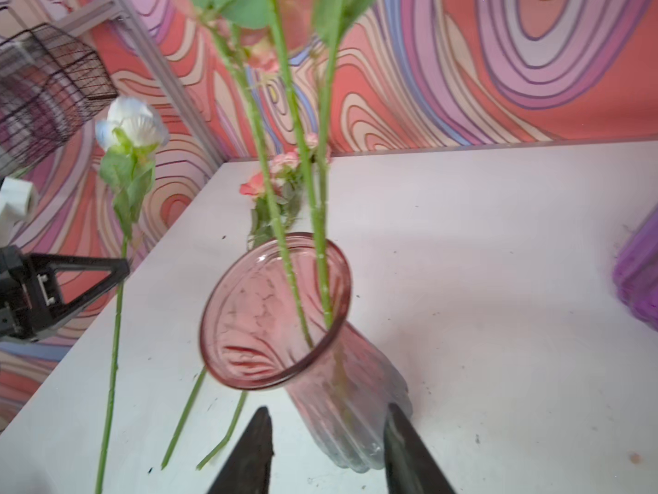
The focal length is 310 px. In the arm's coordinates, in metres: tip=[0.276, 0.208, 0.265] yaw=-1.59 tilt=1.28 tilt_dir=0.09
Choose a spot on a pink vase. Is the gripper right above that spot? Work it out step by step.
Pink vase: at (356, 369)
Spot straight below the gripper: below the picture
Gap right in the picture ≈ -0.012 m
Gap up in the picture ≈ 0.065 m
Picture right, in the arm's axes = (cos(yaw), sin(yaw)) = (cos(-1.59), sin(-1.59)) = (-0.019, -1.000)
Picture up, in the arm's axes = (-sin(yaw), cos(yaw)) = (1.000, -0.019)
Move = gap right × picture right + gap up × picture up = -0.012 × (-0.019, -1.000) + 0.065 × (1.000, -0.019) = (0.065, 0.011) m
New position = tip + move = (0.276, 0.208) + (0.065, 0.011) = (0.341, 0.219) m
Distance to move = √(0.065² + 0.011²) = 0.066 m
Lined up (within 0.02 m)? 0.066 ≥ 0.02, so no
